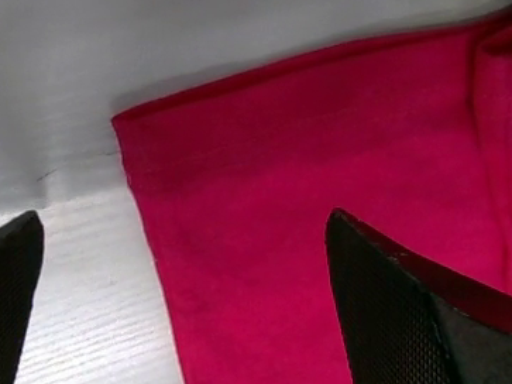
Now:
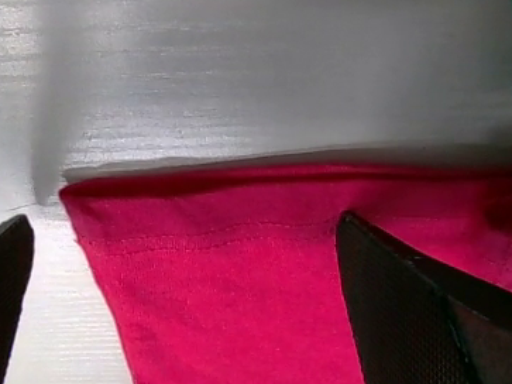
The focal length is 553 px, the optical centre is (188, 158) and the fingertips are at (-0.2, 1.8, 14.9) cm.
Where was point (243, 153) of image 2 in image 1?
[263, 48]
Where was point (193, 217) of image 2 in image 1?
[227, 130]
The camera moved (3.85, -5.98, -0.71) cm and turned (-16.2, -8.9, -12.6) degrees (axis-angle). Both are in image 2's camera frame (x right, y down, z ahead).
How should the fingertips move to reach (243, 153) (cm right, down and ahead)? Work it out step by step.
Match in image 1: (263, 48)
Lens distortion: small
Without the rotation = (263, 48) rotated by (16.2, 8.9, 12.6) degrees = (410, -103)
Disparity in y = -103 - 153 = -256 px
Pixels from centre = -103 - 158 = -261 px
Depth = (focal length · move down - pixels from centre · move ahead) / disparity = (553 · (-5.98) - (-261) · (-0.71)) / (-256) = (-3306.94 - 185.31) / (-256) = -3492.25 / (-256) = 13.6 cm
Right of the camera = (x - centre x) · depth / focal length = (243 - 188) · 13.6 / 553 = 1.4 cm
Down from the camera = (y - centre y) · depth / focal length = (153 - 158) · 13.6 / 553 = -0.1 cm
From the fingertips = (right, down, depth) - fingertips = (1.4, -0.1, 13.6) - (-0.2, 1.8, 14.9) = (1.6, -1.9, -1.3) cm
Would closing now pinch that exact spot? no
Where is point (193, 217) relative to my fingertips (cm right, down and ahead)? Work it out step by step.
Match in image 1: (227, 130)
Lens distortion: small
Without the rotation = (227, 130) rotated by (16.2, 8.9, 12.6) degrees = (343, -15)
Disparity in y = -15 - 217 = -232 px
Pixels from centre = -15 - 158 = -173 px
Depth = (focal length · move down - pixels from centre · move ahead) / disparity = (553 · (-5.98) - (-173) · (-0.71)) / (-232) = (-3306.94 - 122.83) / (-232) = -3429.77 / (-232) = 14.8 cm
Right of the camera = (x - centre x) · depth / focal length = (193 - 188) · 14.8 / 553 = 0.1 cm
Down from the camera = (y - centre y) · depth / focal length = (217 - 158) · 14.8 / 553 = 1.6 cm
From the fingertips = (right, down, depth) - fingertips = (0.1, 1.6, 14.8) - (-0.2, 1.8, 14.9) = (0.3, -0.2, -0.1) cm
Would closing now pinch that exact spot? yes
